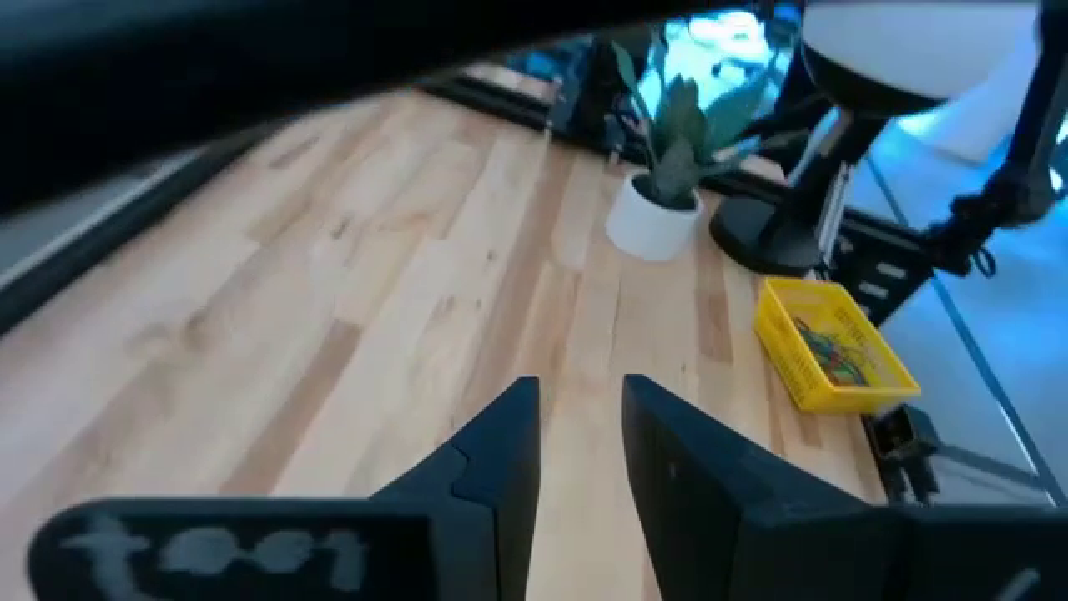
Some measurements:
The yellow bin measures 6.6 inches across.
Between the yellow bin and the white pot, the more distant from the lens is the white pot.
